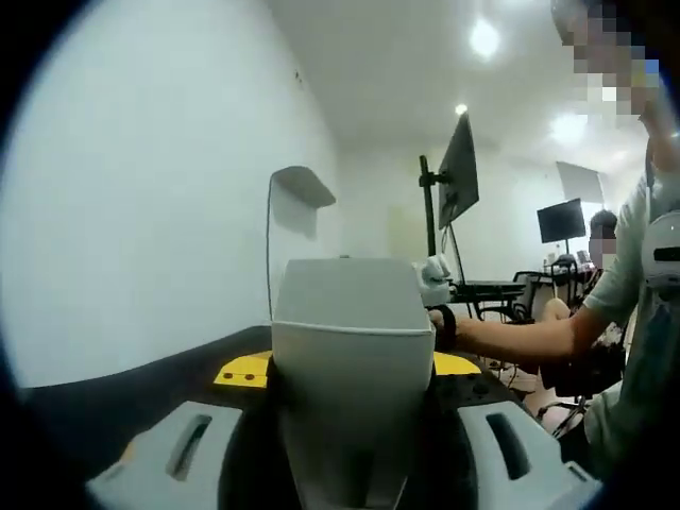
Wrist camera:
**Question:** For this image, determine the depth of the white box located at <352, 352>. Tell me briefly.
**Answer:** The depth of the white box located at <352, 352> is 7.9 centimetres.

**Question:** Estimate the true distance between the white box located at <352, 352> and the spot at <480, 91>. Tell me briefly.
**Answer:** The white box located at <352, 352> and the spot at <480, 91> are 234.6 centimetres apart.

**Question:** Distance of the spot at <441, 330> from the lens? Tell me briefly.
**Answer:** In this image, the depth of the spot at <441, 330> is roughly 28.6 centimetres.

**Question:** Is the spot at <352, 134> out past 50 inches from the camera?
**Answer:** Yes.

